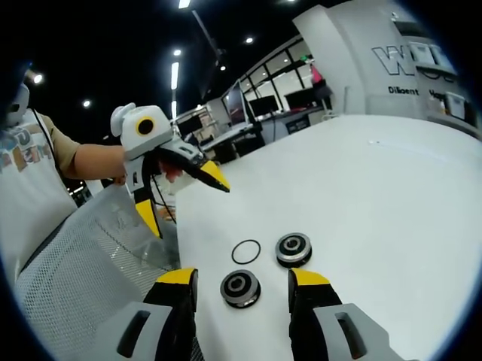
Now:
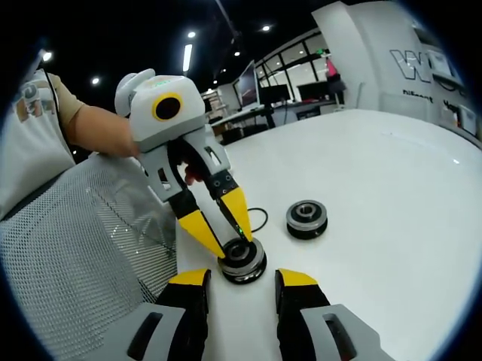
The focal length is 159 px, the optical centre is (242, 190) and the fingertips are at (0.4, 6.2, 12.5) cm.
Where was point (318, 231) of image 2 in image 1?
[304, 259]
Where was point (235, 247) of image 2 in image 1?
[233, 280]
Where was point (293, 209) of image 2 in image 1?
[281, 243]
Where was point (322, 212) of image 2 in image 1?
[306, 243]
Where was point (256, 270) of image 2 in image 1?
[253, 296]
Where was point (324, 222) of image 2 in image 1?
[309, 252]
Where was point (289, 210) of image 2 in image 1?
[278, 244]
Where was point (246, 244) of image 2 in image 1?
[242, 276]
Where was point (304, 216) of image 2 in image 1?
[291, 250]
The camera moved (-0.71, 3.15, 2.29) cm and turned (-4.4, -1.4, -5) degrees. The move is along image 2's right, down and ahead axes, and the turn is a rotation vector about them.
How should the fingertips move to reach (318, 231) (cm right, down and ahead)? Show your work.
Same point in image 1: (304, 259)
Lens distortion: too large to triangulate
Depth by eye: about 13.3 cm
Right of the camera: about 7.0 cm
Down from the camera: about 3.8 cm
Offset = (right, down, depth) - fingertips = (7.0, 3.8, 13.3) - (0.4, 6.2, 12.5) = (6.6, -2.4, 0.8) cm
Would the fingertips close on that exact spot? no
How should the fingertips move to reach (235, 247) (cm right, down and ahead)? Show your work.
Same point in image 1: (233, 280)
Lens distortion: too large to triangulate
Depth by eye: about 13.5 cm
Right of the camera: about -0.7 cm
Down from the camera: about 5.1 cm
Offset = (right, down, depth) - fingertips = (-0.7, 5.1, 13.5) - (0.4, 6.2, 12.5) = (-1.1, -1.1, 1.0) cm
Would the fingertips close on that exact spot? maybe
